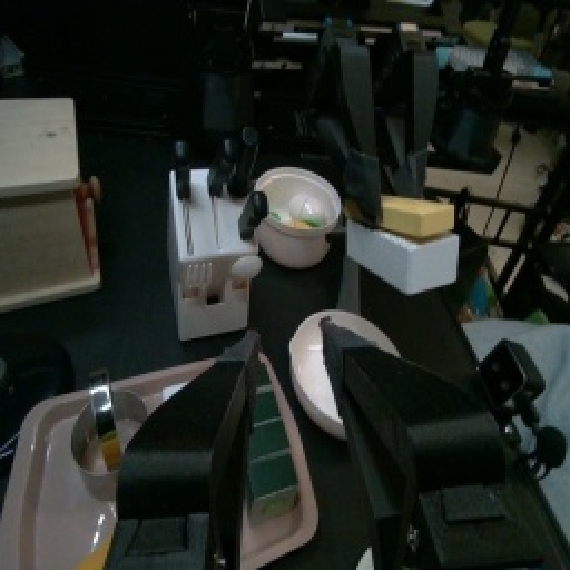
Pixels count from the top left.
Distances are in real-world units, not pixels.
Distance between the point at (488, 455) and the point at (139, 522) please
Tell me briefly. Roughly 2.8 inches.
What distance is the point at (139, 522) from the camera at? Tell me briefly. That's 2.7 inches.
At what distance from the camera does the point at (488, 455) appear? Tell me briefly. Depth: 2.8 inches.
